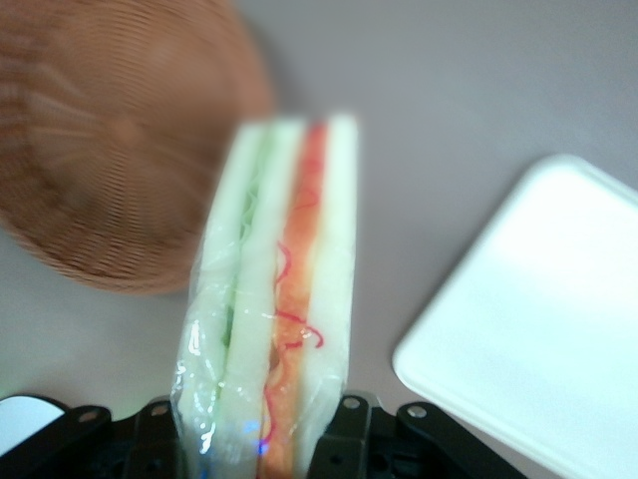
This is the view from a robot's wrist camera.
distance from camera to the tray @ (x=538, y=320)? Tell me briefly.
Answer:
Close to 14.5 inches.
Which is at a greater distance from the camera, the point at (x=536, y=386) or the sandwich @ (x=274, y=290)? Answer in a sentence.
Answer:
My answer is the point at (x=536, y=386).
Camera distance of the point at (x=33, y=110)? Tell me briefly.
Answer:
Maybe 14.4 inches.
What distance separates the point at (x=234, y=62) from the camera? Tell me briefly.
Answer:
11.3 inches or so.
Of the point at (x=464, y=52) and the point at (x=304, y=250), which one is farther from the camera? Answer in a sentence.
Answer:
The farther one is the point at (x=464, y=52).
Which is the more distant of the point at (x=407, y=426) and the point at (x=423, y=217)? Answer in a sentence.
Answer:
The point at (x=423, y=217) is the more distant one.
